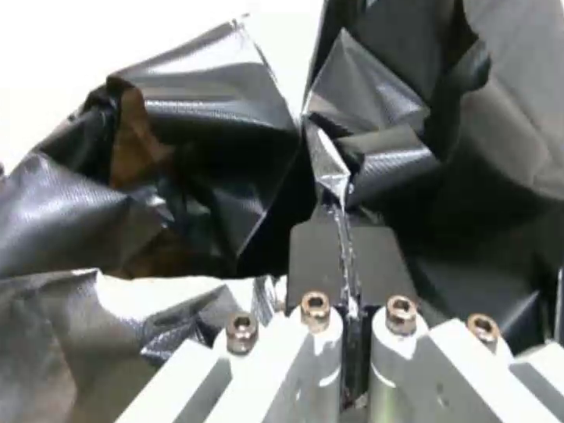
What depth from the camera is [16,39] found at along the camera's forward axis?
424mm

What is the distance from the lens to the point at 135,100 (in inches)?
5.76

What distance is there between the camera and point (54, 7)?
1.291 feet

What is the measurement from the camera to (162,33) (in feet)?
1.110

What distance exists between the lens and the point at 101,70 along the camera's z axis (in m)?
0.377

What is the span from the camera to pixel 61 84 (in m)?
0.404

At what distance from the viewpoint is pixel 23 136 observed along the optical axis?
0.443 m
